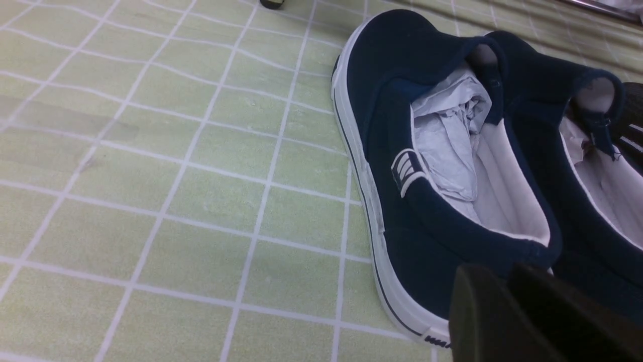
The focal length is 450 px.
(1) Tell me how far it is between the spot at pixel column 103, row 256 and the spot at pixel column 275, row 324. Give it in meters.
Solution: 0.086
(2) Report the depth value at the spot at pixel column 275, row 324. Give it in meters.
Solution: 0.211
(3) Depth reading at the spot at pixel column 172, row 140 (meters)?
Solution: 0.270
